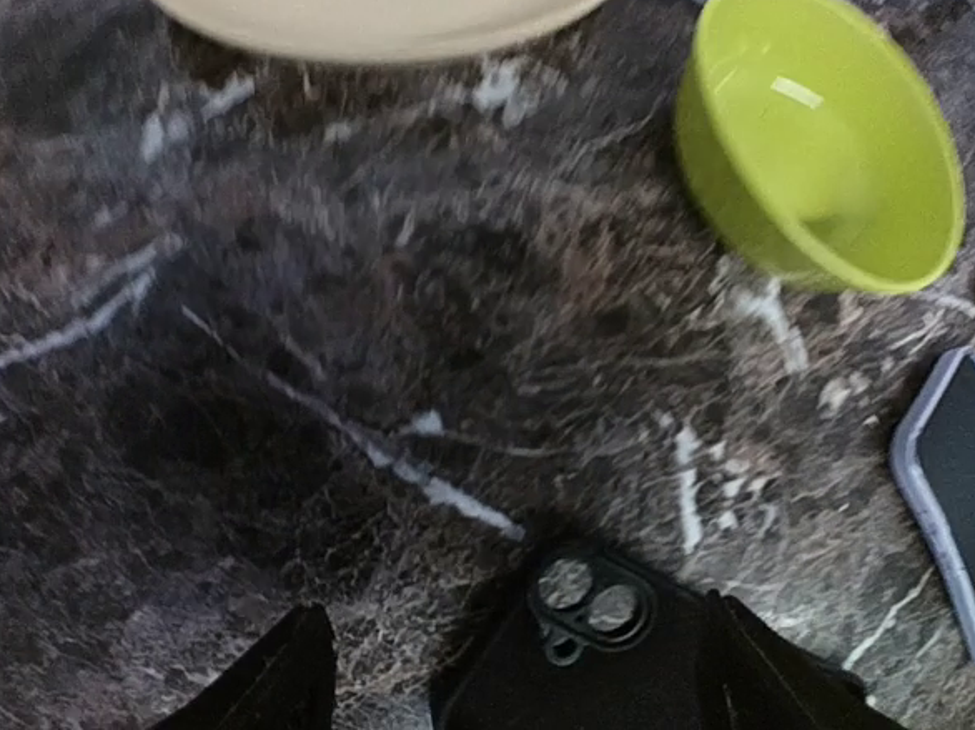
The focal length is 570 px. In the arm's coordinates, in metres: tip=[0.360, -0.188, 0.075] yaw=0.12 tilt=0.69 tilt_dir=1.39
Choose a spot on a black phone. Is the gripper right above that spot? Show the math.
Black phone: at (604, 646)
Where the gripper would land: (467, 578)
Offset right in the picture ≈ 0.040 m
Offset up in the picture ≈ -0.024 m
Picture right, in the arm's axes = (cos(yaw), sin(yaw)) = (cos(0.12), sin(0.12)) = (0.993, 0.120)
Picture up, in the arm's axes = (-sin(yaw), cos(yaw)) = (-0.120, 0.993)
Move = offset right × picture right + offset up × picture up = 0.040 × (0.993, 0.120) + (-0.024) × (-0.120, 0.993) = (0.043, -0.019) m
Goal = tip + move = (0.360, -0.188) + (0.043, -0.019) = (0.403, -0.207) m
Length of the move = √(0.043² + (-0.019)²) = 0.047 m
Lined up (within 0.02 m)? 0.047 ≥ 0.02, so no
